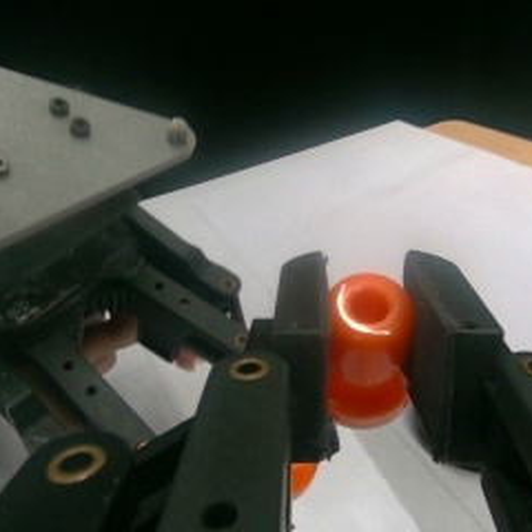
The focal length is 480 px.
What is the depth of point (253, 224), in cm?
43.6
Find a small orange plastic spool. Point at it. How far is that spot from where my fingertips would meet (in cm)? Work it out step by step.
Where the fingertips would meet: pixel (361, 293), depth ≈ 11.2 cm
Small orange plastic spool: pixel (371, 304), depth ≈ 8.4 cm
Forward = object depth − fingertip depth = 8.4 − 11.2 = -2.8 cm
Right of the fingertips ≈ 0.0 cm
Down from the fingertips ≈ 0.0 cm
Total distance = √(forward² + right² + down²) = √((-2.8)² + 0.0² + 0.0²) = 2.8 cm
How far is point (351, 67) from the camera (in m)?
0.890
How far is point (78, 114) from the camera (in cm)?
11.4
